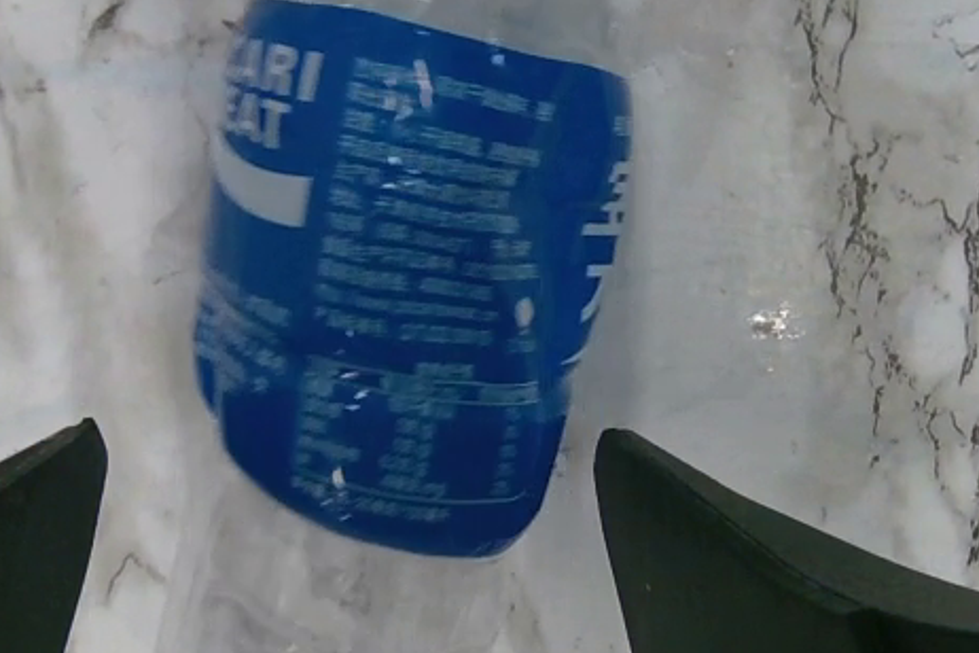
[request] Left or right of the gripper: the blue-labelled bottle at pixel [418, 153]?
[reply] Confirmed: right.
